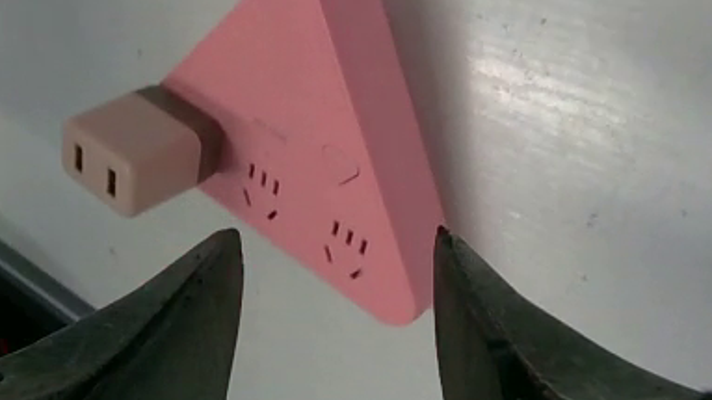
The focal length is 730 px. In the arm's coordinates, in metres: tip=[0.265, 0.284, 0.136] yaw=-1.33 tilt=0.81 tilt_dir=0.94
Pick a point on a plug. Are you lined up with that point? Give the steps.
Plug: at (132, 153)
Going straight down, the gripper lands at: (553, 126)
Gap right in the image ≈ -0.122 m
Gap up in the image ≈ -0.011 m
Image right, in the arm's axes = (cos(yaw), sin(yaw)) = (cos(-1.33), sin(-1.33)) = (0.238, -0.971)
Image up, in the arm's axes = (-sin(yaw), cos(yaw)) = (0.971, 0.238)
Move = gap right × image right + gap up × image up = -0.122 × (0.238, -0.971) + (-0.011) × (0.971, 0.238) = (-0.040, 0.116) m
Target = tip + move = (0.265, 0.284) + (-0.040, 0.116) = (0.225, 0.400) m
Distance to move = √((-0.040)² + 0.116²) = 0.123 m
Lined up (within 0.02 m)? 0.123 ≥ 0.02, so no
